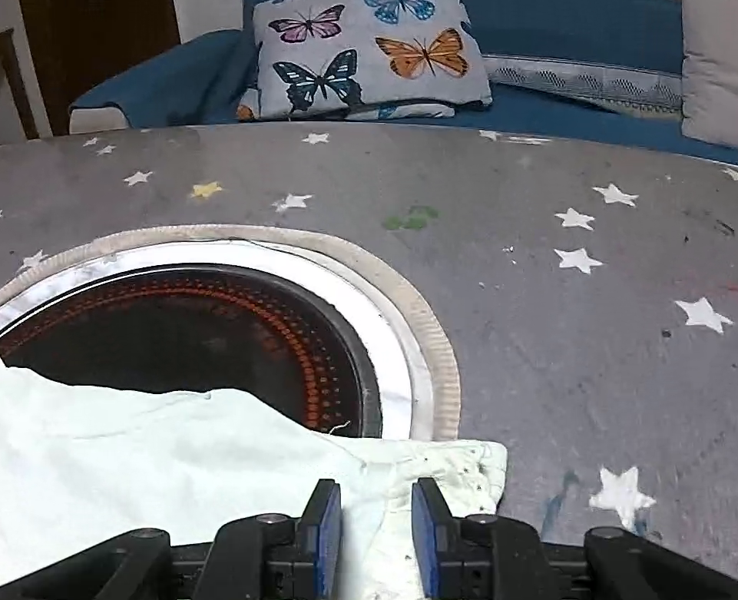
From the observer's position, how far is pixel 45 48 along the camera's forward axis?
222.4 cm

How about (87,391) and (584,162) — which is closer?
(87,391)

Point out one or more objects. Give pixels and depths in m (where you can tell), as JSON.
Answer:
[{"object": "table", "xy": [683, 362], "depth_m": 0.222}, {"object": "butterfly pillow", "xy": [368, 43], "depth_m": 1.431}, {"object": "blue sofa", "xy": [567, 16], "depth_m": 1.474}, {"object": "orange ring", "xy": [222, 331]}]

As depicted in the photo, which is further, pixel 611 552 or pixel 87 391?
pixel 87 391

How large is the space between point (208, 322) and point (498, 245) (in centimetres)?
15.7

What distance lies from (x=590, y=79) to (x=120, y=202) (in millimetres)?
1526

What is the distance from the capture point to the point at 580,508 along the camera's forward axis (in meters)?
0.171

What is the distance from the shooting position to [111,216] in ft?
1.248

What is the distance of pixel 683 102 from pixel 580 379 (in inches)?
61.44

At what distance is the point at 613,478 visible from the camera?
0.179 metres

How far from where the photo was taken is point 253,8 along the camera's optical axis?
5.256 feet

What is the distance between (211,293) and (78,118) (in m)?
1.305

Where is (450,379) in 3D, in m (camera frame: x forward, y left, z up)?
(0.226, -0.033, -0.032)

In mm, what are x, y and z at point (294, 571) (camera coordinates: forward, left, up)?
(87, 13, -45)

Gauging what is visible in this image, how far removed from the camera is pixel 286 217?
1.140 ft

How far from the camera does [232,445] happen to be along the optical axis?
0.172m

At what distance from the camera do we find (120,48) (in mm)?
2190

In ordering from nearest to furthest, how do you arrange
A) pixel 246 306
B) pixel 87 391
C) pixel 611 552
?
pixel 611 552
pixel 87 391
pixel 246 306
